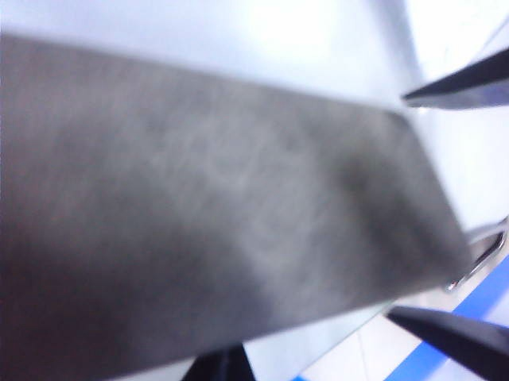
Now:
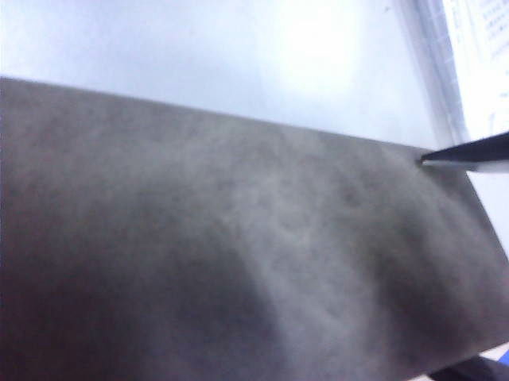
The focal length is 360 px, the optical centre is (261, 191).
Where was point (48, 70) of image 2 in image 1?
out of view
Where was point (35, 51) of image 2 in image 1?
out of view
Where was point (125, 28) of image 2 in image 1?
out of view
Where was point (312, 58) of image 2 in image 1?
out of view
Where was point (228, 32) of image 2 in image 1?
out of view
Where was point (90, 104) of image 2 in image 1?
[11, 52]
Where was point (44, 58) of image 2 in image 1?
out of view
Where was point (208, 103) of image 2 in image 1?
[140, 48]
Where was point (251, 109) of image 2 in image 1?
[187, 54]
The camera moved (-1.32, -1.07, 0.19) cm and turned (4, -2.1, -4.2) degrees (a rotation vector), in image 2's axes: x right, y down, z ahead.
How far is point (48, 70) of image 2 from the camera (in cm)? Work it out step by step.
Same point in image 1: out of view, so can't triangulate
Depth ≈ 9.0 cm
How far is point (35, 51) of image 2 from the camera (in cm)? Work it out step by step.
Same point in image 1: out of view, so can't triangulate
Depth ≈ 8.8 cm
